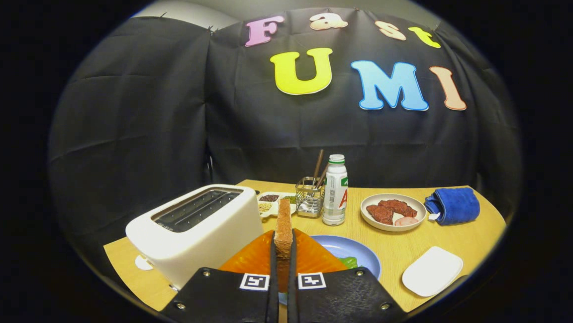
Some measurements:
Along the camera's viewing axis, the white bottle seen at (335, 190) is 35.9 centimeters out.
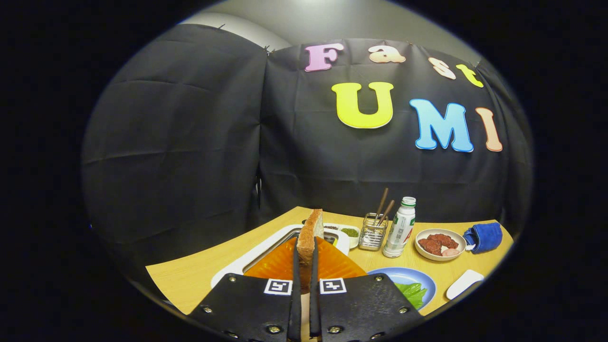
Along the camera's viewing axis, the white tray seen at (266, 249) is 18.5 centimeters out.
